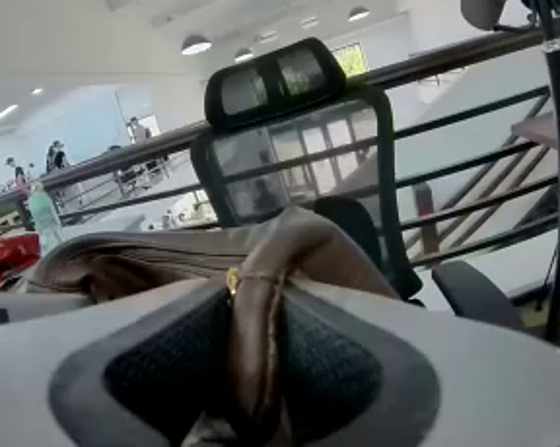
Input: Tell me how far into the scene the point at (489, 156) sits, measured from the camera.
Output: Approximately 0.93 m.
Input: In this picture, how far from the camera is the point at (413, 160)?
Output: 2.18 m or so.
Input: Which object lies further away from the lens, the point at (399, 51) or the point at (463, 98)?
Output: The point at (399, 51), by depth.
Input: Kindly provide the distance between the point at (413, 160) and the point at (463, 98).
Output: Roughly 0.71 m.
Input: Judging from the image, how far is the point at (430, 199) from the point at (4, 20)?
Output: Roughly 5.84 m in a straight line.
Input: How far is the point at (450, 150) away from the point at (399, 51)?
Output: 4.07 m or so.
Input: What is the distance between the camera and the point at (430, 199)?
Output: Roughly 2.29 m.
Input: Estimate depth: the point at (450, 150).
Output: 2.15 m, roughly.
